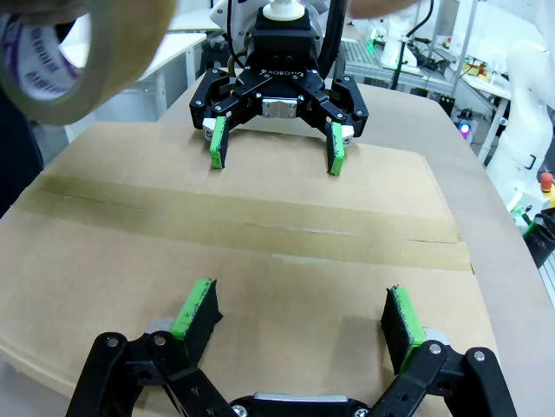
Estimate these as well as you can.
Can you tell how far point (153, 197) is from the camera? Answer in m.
Depth: 0.211 m.

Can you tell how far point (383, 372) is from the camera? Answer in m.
Depth: 0.123 m.

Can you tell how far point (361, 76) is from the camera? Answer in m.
Depth: 1.435 m.

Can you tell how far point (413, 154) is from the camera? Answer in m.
Depth: 0.278 m.

